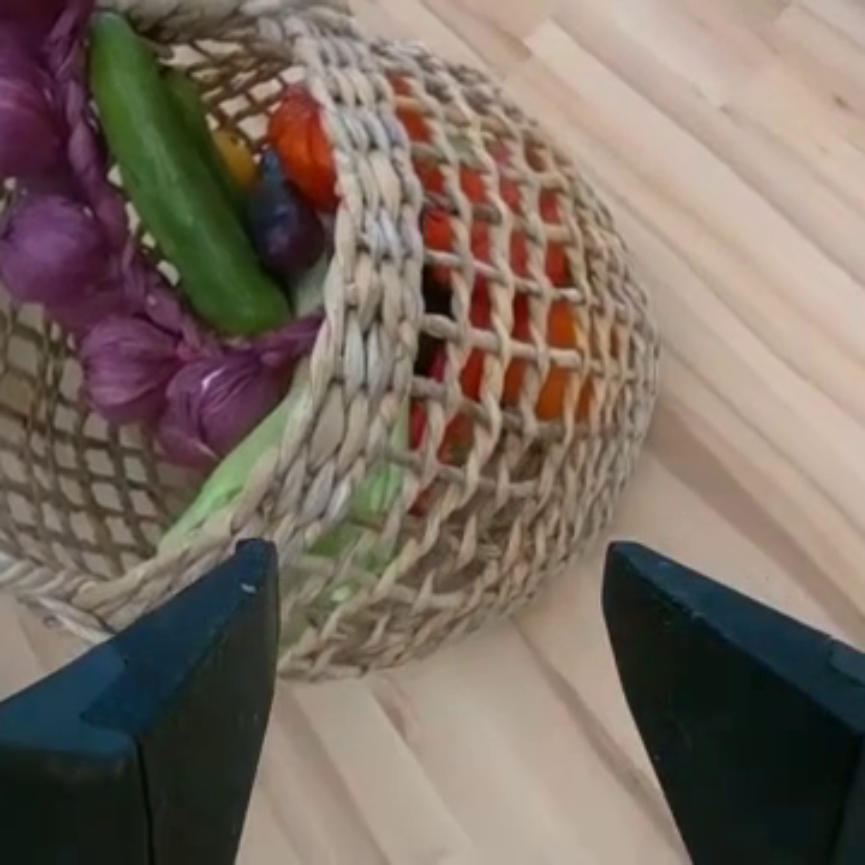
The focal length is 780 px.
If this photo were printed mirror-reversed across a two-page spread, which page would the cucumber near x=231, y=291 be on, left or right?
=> right
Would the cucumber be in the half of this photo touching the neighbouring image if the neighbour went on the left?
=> yes
